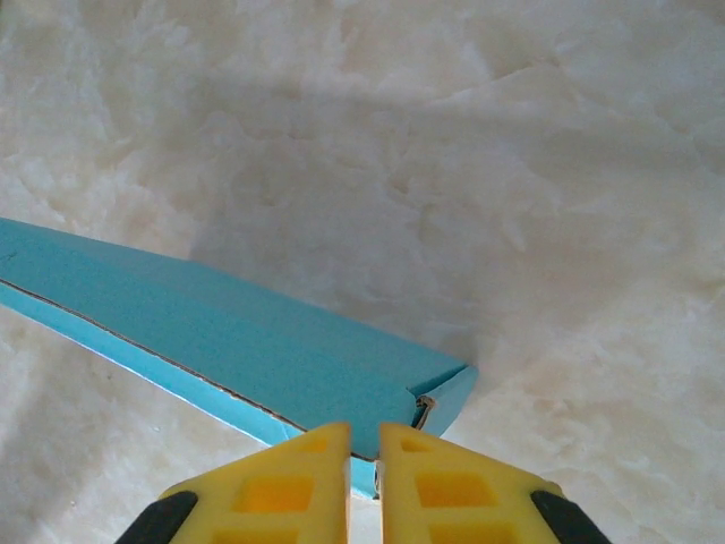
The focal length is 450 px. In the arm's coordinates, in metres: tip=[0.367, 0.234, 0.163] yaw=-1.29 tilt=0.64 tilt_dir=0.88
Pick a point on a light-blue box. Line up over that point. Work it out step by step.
Light-blue box: pixel (270, 363)
Spot straight below the gripper: (408, 412)
Offset right in the image ≈ -0.037 m
Offset up in the image ≈ 0.013 m
Image right, in the arm's axes = (cos(yaw), sin(yaw)) = (cos(-1.29), sin(-1.29)) = (0.277, -0.961)
Image up, in the arm's axes = (-sin(yaw), cos(yaw)) = (0.961, 0.277)
Move = offset right × image right + offset up × image up = -0.037 × (0.277, -0.961) + 0.013 × (0.961, 0.277) = (0.002, 0.039) m
New position = tip + move = (0.367, 0.234) + (0.002, 0.039) = (0.369, 0.273) m
Length of the move = √(0.002² + 0.039²) = 0.039 m
Lined up before the move (within 0.02 m)? 0.039 ≥ 0.02, so no
